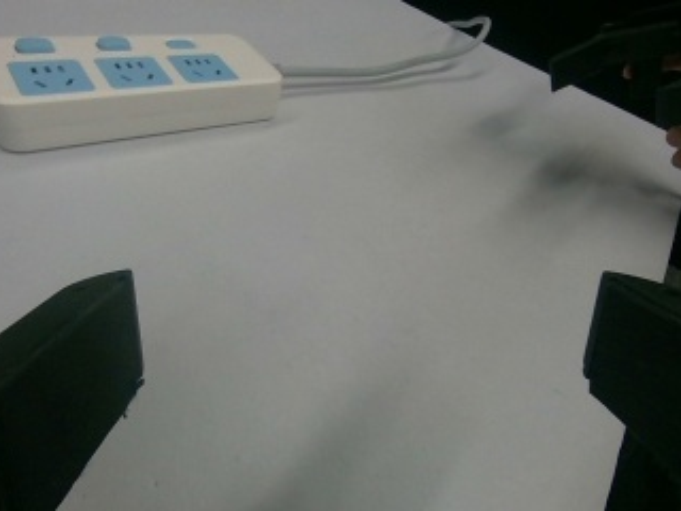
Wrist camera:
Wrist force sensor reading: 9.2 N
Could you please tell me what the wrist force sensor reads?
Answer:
The wrist force sensor reads 9.2 N.
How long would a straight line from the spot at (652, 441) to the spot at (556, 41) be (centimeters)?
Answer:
67.2cm.
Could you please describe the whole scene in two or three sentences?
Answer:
A white power strip with light blue sockets and switches lies on a pale surface at the upper left, with a light-coloured cable running from its right end. Two dark gripper jaws reach in from the lower left and right edges. At the upper right there is another dark object, partly out of view, with shadows on the surface near it.
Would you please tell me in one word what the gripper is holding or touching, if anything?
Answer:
Nothing
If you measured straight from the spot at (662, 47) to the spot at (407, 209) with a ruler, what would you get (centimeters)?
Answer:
20.8cm.
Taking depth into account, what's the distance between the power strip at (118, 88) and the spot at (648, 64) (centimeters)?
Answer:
34.5cm.
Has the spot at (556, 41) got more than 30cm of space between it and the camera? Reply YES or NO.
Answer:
YES.
